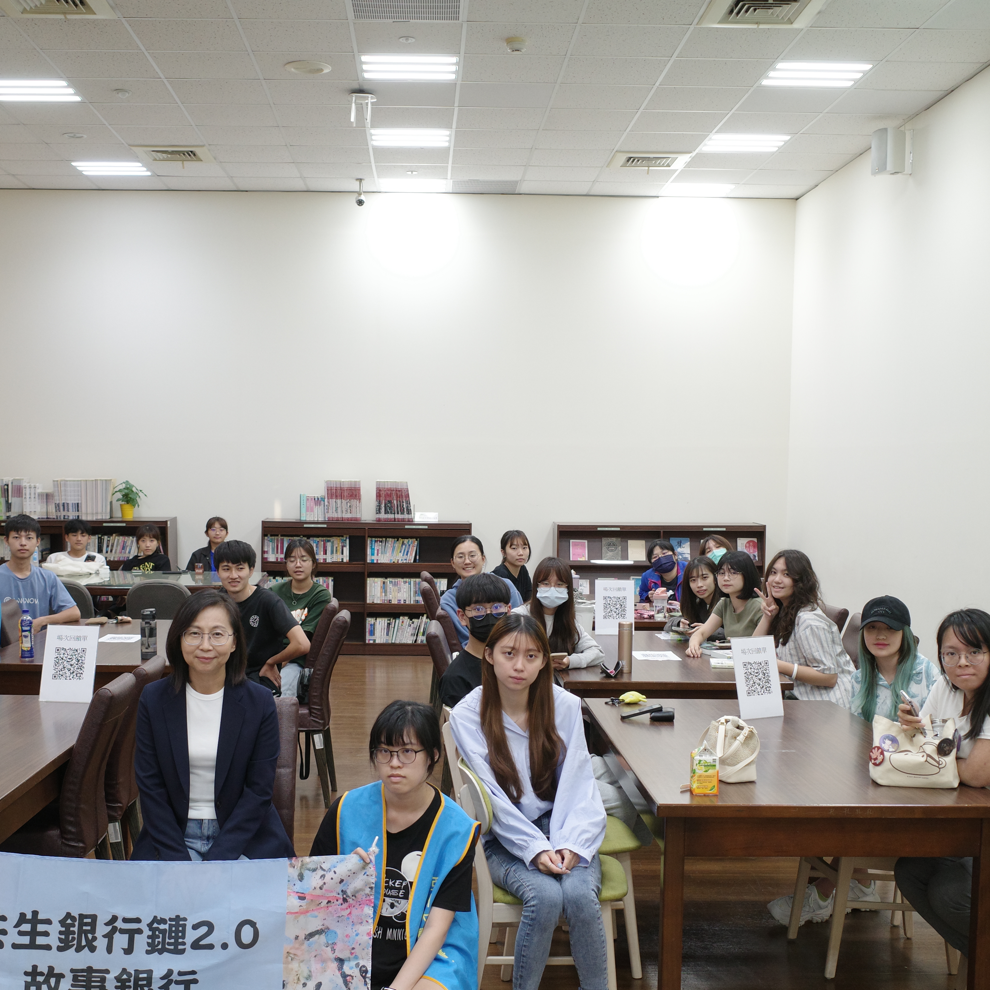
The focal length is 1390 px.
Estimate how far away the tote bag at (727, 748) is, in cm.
424.1
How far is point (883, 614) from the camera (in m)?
4.66
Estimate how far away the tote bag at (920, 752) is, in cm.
411.0
